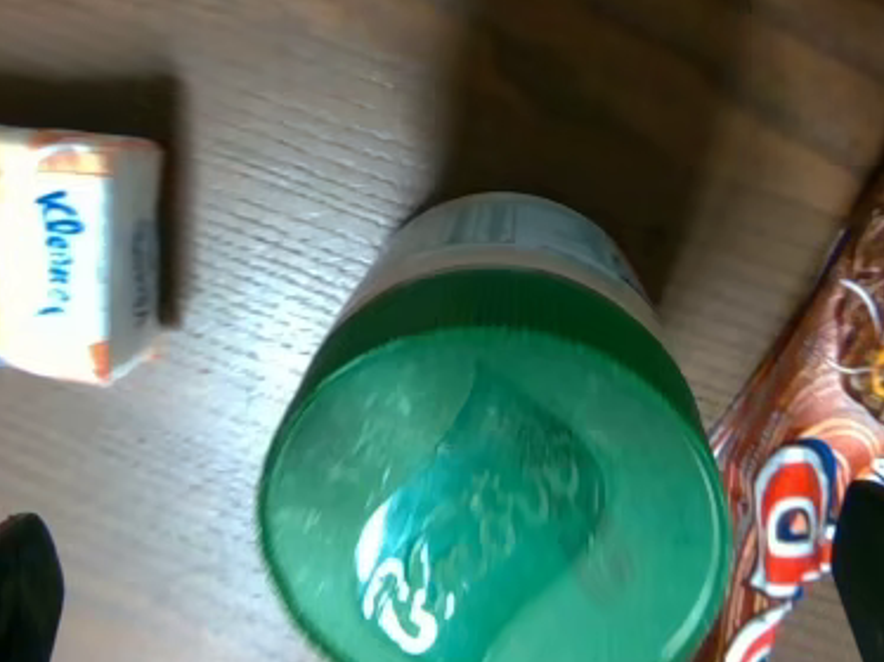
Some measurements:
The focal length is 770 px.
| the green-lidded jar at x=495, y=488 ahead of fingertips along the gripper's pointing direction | 1 cm |
